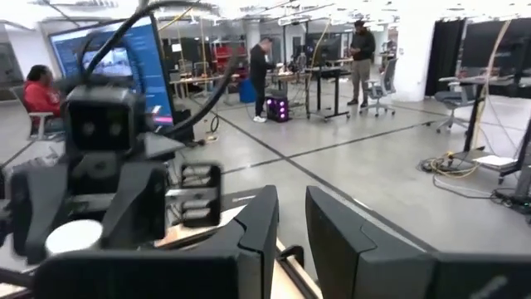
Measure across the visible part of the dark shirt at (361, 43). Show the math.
Real size ≈ 47.5 cm
Edges: (360, 34), (365, 59)
Size in the image = √((365 − 360)² + (59 − 34)²) = 25 px
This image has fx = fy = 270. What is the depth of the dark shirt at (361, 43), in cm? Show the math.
Distance = focal length × real size / size in the image = 270 × 47.5 / 25 = 513.0 cm
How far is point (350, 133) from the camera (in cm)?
453.2
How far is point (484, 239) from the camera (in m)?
2.046
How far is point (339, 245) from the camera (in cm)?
6.8
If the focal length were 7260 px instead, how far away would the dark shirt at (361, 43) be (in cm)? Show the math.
Distance = focal length × real size / size in the image = 7260 × 47.5 / 25 = 13794.0 cm
